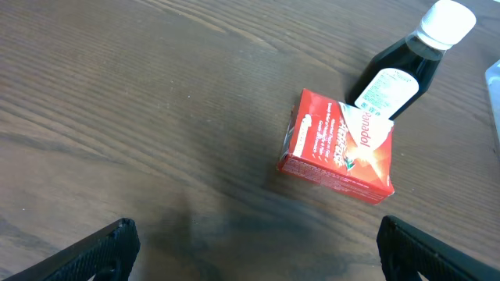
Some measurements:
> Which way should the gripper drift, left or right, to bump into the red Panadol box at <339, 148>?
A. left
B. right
B. right
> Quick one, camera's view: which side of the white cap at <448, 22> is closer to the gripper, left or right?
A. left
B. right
A. left
